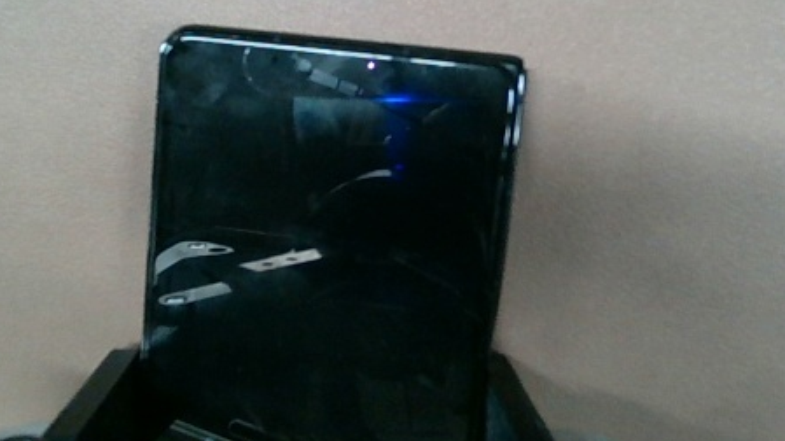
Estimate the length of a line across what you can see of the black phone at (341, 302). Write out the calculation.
Real span: about 7.0 cm
Edges: (147, 285), (493, 317)
Span in the image = sqrt((493 - 147)^2 + (317 - 285)^2) = 347 px
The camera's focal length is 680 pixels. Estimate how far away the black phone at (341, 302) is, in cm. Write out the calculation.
Distance = focal length * real span / span in the image = 680 * 7.0 / 347 = 13.7 cm
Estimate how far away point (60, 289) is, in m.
0.15
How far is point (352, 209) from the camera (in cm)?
13.1
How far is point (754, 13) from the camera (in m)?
0.13
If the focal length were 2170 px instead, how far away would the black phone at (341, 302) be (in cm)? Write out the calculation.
Distance = focal length * real span / span in the image = 2170 * 7.0 / 347 = 43.8 cm
